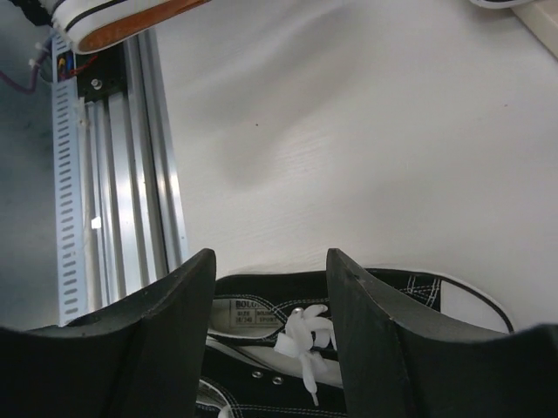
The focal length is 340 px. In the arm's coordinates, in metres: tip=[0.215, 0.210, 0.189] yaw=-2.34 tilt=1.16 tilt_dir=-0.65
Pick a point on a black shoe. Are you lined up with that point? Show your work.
Black shoe: pixel (239, 387)
Going straight down, the gripper lands at: (313, 280)
Gap right in the image ≈ -0.057 m
Gap up in the image ≈ -0.080 m
Image right, in the arm's axes = (cos(yaw), sin(yaw)) = (cos(-2.34), sin(-2.34)) = (-0.696, -0.718)
Image up, in the arm's axes = (-sin(yaw), cos(yaw)) = (0.718, -0.696)
Move = gap right × image right + gap up × image up = -0.057 × (-0.696, -0.718) + (-0.080) × (0.718, -0.696) = (-0.018, 0.097) m
Goal = tip + move = (0.215, 0.210) + (-0.018, 0.097) = (0.197, 0.307) m
Length of the move = √((-0.018)² + 0.097²) = 0.099 m
Lined up (within 0.02 m)? 0.099 ≥ 0.02, so no
